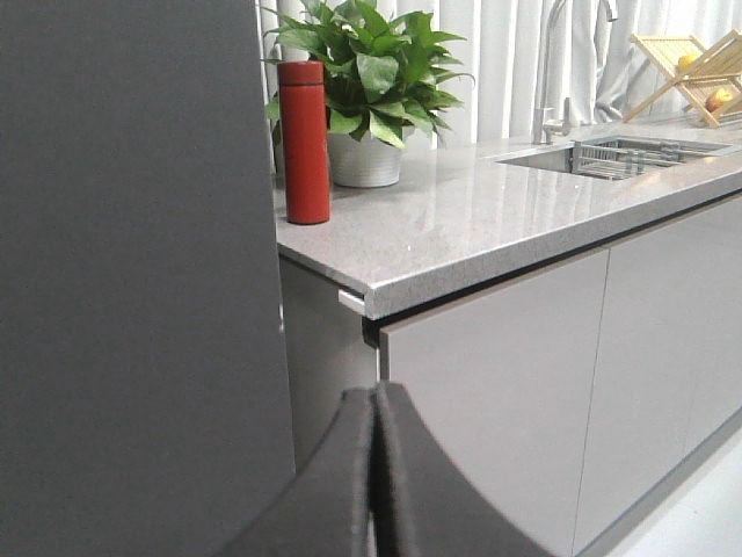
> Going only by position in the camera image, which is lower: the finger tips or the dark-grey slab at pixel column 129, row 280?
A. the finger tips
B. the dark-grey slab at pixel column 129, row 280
A
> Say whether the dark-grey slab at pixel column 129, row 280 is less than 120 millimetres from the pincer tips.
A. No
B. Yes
A
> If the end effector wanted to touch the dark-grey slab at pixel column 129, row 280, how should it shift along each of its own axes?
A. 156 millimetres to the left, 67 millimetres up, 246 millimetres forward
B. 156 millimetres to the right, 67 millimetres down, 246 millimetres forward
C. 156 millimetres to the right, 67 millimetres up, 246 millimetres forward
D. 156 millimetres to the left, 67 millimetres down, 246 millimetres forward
D
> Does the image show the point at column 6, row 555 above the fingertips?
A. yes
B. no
B
